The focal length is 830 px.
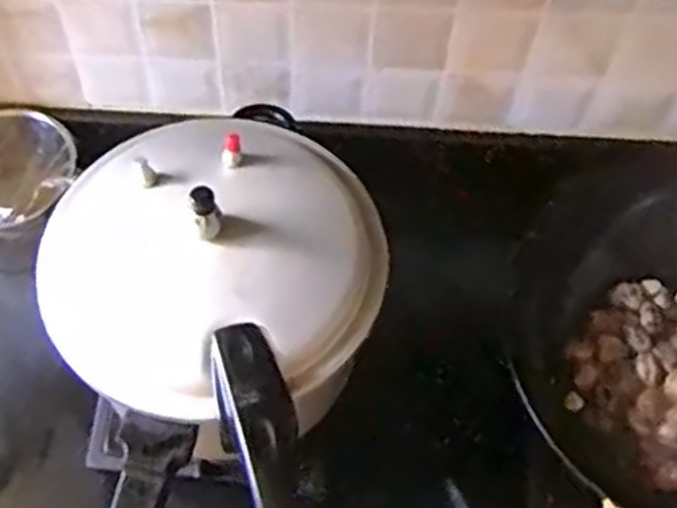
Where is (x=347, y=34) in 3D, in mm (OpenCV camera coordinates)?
(5, -206, 795)

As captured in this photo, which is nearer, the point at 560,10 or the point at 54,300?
the point at 54,300

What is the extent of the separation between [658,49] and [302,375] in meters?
0.460

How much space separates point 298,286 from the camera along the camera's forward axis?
1.970ft

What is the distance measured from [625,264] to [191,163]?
428 mm

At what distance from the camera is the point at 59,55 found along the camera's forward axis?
2.855 feet

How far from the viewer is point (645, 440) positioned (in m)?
0.748

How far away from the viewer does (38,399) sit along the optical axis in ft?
2.752

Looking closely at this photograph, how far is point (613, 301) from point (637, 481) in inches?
6.70

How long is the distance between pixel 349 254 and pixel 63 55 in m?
0.447

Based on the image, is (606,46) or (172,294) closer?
(172,294)

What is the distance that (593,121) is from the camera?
0.882m

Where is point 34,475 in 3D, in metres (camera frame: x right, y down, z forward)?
(-0.304, 0.221, 0.791)

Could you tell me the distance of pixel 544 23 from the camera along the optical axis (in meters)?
0.787

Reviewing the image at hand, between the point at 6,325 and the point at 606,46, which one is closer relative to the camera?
the point at 606,46

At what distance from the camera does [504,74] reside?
0.838 metres

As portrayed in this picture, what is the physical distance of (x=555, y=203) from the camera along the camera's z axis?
882mm

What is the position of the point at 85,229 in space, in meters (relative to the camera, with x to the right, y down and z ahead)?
(-0.204, -0.020, 0.647)

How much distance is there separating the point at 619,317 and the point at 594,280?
0.150 ft

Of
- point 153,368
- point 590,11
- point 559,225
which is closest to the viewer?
point 153,368

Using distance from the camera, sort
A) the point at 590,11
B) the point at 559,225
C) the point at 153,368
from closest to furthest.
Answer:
1. the point at 153,368
2. the point at 590,11
3. the point at 559,225

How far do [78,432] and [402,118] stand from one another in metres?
0.466

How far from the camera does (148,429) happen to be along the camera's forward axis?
0.587 metres
